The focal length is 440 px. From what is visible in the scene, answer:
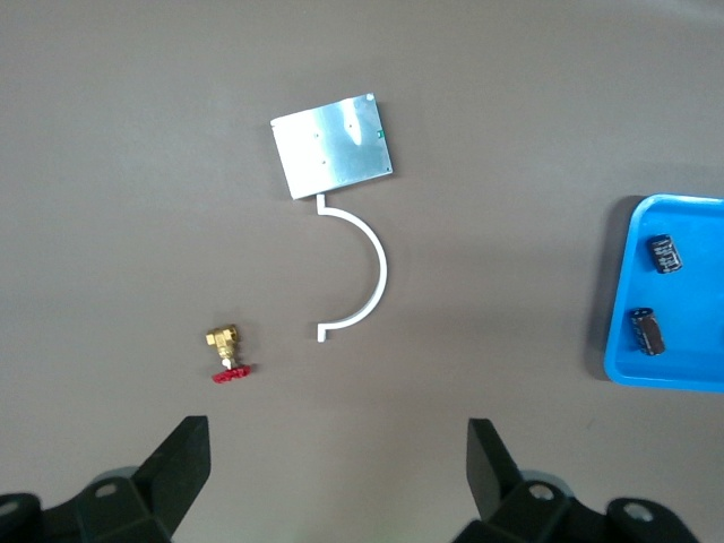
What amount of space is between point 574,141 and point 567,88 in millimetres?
68

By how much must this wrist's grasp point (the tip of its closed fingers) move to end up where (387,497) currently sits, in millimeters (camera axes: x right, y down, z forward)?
(44, 273, 499)

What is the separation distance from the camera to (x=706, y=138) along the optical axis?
577mm

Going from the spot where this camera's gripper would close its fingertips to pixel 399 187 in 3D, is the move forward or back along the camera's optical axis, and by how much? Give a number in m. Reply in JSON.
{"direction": "forward", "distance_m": 0.421}

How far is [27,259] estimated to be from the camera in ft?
1.956

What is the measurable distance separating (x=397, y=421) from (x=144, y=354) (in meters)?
0.377

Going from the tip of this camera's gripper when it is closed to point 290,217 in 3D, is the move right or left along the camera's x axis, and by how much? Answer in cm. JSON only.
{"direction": "left", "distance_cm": 9.1}

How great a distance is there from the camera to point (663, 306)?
0.613m

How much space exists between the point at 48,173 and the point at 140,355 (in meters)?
0.273

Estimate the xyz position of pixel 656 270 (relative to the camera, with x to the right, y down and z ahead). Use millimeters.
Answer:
(404, -8, 604)

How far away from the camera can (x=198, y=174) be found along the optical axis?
0.580 metres

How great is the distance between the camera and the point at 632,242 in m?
0.568

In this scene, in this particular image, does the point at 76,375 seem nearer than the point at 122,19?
No

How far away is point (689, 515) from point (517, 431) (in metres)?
0.309

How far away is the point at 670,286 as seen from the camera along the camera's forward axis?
0.608m

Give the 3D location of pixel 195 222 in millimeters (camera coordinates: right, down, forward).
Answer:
(-230, -73, 590)

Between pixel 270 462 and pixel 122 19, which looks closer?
pixel 122 19

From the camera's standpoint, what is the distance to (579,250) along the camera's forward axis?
601mm

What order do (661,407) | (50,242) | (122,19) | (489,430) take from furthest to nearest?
1. (661,407)
2. (50,242)
3. (122,19)
4. (489,430)

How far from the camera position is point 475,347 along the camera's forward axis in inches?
24.56

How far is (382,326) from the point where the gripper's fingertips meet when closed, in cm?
45.4

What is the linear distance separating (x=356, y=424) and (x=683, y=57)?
65.9 centimetres

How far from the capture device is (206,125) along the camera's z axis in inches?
22.41

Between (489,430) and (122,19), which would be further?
(122,19)

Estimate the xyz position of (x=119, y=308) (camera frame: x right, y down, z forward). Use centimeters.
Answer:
(-34.4, 4.5, 61.0)

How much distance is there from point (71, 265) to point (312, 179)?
1.178 feet

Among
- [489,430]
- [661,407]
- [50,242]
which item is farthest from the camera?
[661,407]
